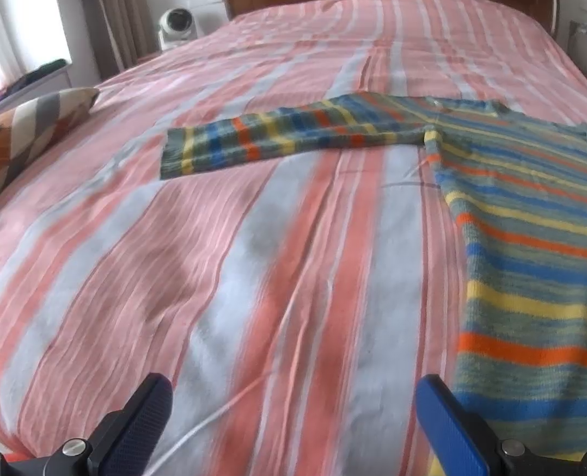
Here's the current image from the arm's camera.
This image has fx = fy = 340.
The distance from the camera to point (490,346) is 12 cm.
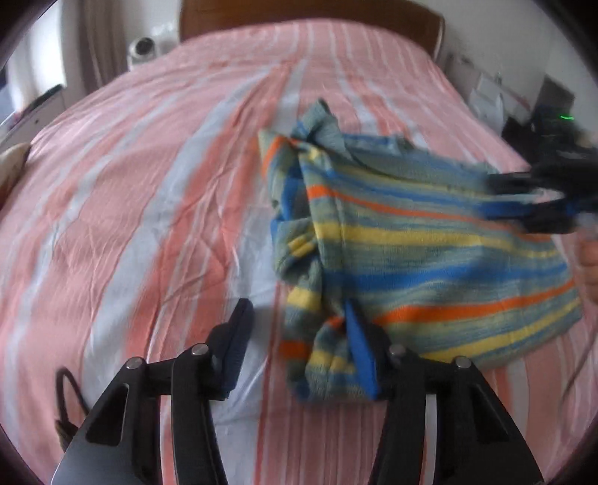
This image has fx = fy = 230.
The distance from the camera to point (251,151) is 18 cm.
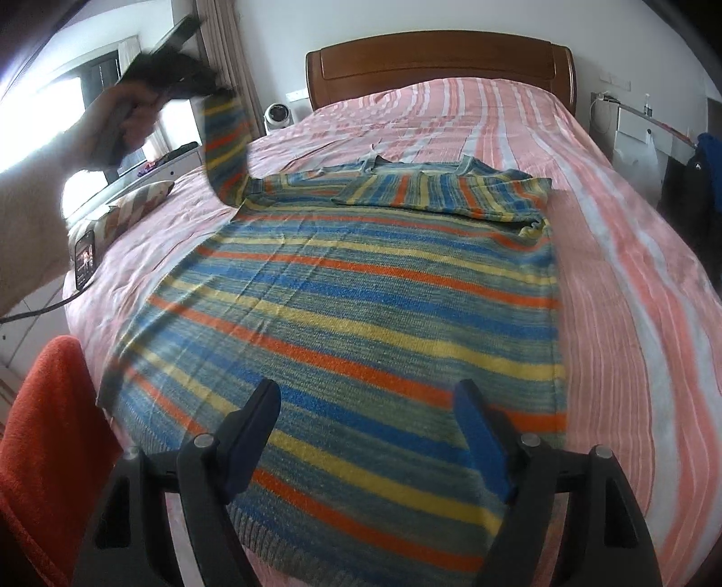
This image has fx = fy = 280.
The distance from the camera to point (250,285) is 21 cm.
